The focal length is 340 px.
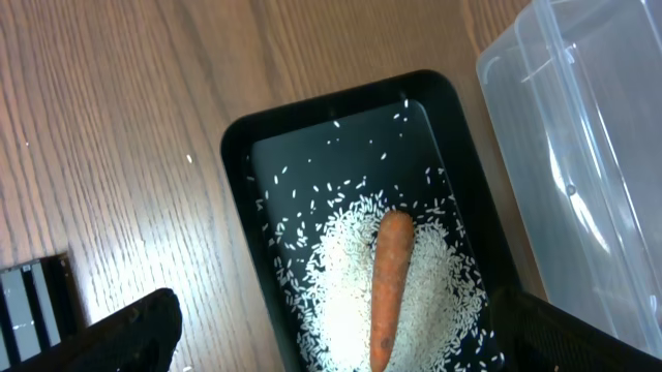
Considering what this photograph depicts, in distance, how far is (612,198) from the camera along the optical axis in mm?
205

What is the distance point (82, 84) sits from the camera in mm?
267

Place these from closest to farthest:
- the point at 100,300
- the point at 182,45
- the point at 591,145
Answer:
1. the point at 591,145
2. the point at 100,300
3. the point at 182,45

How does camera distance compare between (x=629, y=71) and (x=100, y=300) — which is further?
(x=629, y=71)

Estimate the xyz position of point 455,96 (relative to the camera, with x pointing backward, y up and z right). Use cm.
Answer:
(-26.1, 7.0, 9.5)

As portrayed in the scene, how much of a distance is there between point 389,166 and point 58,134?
0.877 ft

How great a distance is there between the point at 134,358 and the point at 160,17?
29.1cm

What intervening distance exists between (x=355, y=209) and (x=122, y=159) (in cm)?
19.1

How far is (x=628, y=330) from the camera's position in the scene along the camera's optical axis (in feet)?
0.711

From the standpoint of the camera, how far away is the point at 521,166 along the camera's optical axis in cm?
28.3

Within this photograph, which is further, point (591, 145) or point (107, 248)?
point (107, 248)

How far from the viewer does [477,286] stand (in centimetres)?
29.1

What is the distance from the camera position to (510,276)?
269 mm

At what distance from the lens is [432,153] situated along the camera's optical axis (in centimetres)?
29.6

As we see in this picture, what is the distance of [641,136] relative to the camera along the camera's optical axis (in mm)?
289

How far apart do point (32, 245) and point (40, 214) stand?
24mm

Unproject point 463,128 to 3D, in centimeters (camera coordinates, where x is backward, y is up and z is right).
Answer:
(-26.6, 4.6, 10.3)

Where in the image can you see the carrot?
(390, 279)

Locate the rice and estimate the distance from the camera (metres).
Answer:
(341, 301), 0.274 metres
